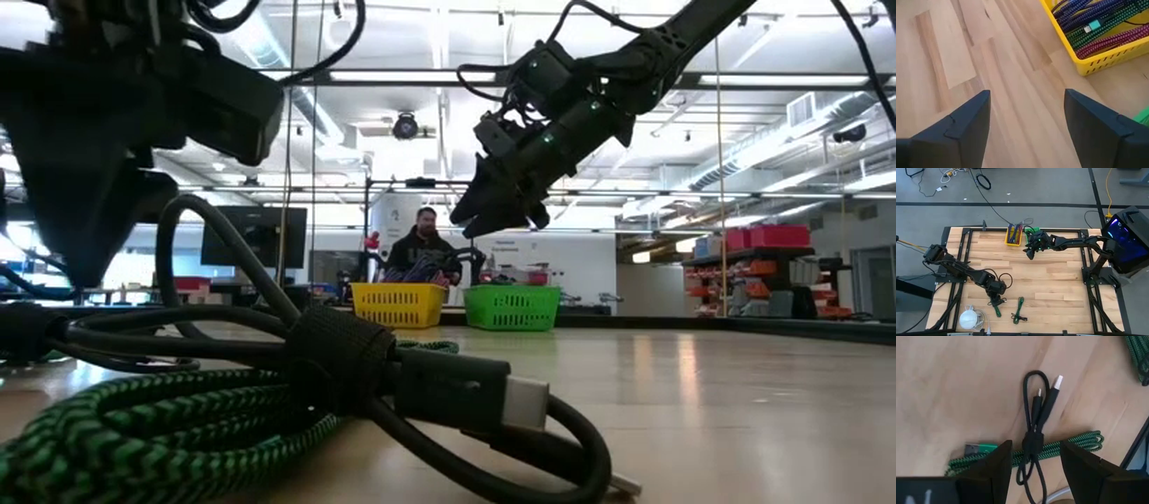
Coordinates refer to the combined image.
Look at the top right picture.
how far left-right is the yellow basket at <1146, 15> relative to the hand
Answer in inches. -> 6.4 in to the right.
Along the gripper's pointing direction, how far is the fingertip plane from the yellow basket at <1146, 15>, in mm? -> Approx. 158 mm.
